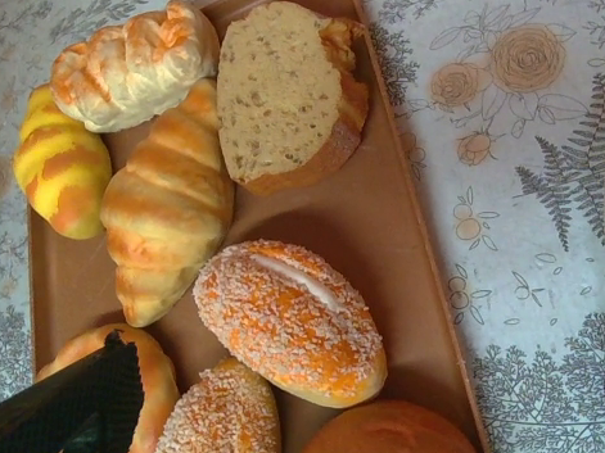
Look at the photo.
A vertical line sweeps across the photo from left to right. Which does it reach last, the round brown bun at (387, 451) or the seeded slice at (293, 105)?
=> the round brown bun
If a robot asked for the item further left, in the camera's view, chose wrongly, which did it take, the croissant at (167, 204) or the seeded slice at (293, 105)?
=> the seeded slice
If you pan a magnifier upward starting at the photo's bottom edge, which of the croissant at (167, 204) or the seeded slice at (293, 105) does it pass over first?
=> the croissant
Seen from the camera, does reaching the round brown bun at (387, 451) from its left put the hand between the croissant at (167, 204) and the round brown bun at (387, 451)?
=> yes
